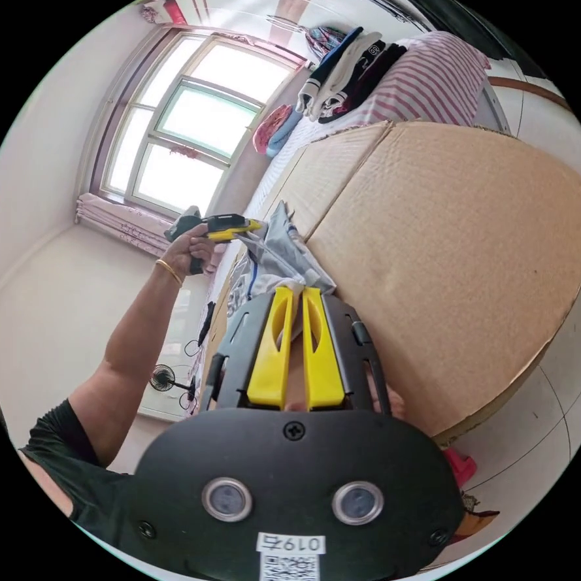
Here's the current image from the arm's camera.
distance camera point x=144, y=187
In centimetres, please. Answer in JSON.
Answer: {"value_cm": 251.4}
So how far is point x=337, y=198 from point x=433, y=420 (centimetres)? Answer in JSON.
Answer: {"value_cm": 32.7}
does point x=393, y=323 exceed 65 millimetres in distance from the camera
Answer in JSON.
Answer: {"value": true}
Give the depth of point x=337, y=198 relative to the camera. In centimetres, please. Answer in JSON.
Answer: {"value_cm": 29.1}
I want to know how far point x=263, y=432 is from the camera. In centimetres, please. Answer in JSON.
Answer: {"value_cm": 4.3}
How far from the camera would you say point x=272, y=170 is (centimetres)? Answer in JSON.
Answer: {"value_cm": 172.5}
